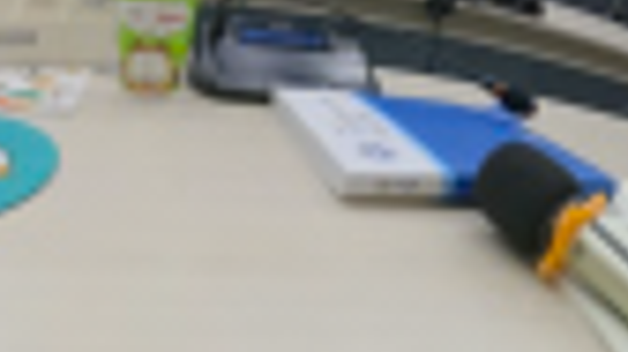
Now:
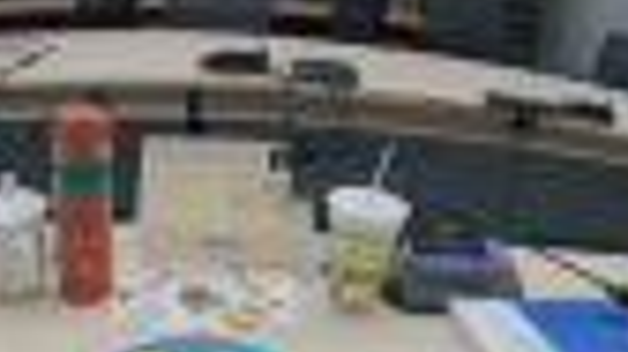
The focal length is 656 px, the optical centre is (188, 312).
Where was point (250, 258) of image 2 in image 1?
[47, 54]
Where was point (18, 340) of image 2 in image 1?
out of view
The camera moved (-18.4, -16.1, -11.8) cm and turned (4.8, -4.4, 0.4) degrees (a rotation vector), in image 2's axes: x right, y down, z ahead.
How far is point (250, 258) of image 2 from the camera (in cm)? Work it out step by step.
In image 1: (47, 54)
Lens distortion: too large to triangulate
Depth ≈ 83.7 cm
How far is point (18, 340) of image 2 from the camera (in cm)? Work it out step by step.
In image 1: out of view, so can't triangulate
Depth ≈ 69.6 cm
